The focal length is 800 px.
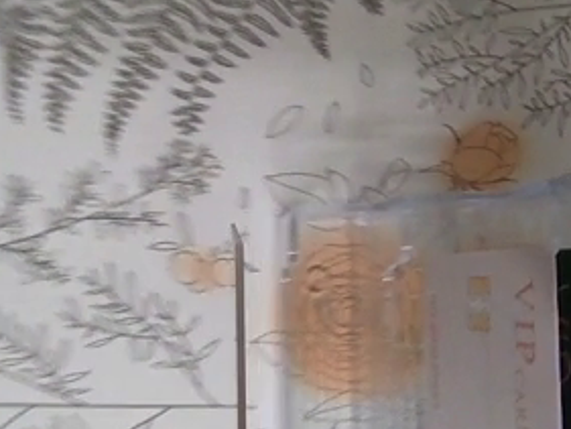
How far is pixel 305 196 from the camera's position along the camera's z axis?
0.740ft

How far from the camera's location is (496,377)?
166 mm

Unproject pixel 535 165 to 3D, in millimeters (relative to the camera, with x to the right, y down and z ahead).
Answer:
(68, -13, 224)

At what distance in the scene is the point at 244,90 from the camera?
9.00 inches

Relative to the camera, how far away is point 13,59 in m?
0.23

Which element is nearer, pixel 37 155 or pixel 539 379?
pixel 539 379

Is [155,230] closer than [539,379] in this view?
No

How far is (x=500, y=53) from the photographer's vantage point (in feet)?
0.74

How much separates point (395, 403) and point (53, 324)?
9.9 cm

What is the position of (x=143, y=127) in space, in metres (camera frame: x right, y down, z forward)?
(-0.042, -0.025, 0.229)

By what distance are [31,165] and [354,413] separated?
11.7 cm

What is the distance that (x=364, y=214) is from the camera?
0.736 feet

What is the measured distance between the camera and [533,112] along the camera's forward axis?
22.5 cm

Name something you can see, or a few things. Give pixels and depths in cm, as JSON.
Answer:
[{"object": "pale card", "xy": [500, 397], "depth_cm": 16.4}]

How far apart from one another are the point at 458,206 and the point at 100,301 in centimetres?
10.4

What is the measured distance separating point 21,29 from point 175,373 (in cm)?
11.2

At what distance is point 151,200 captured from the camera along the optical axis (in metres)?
0.23
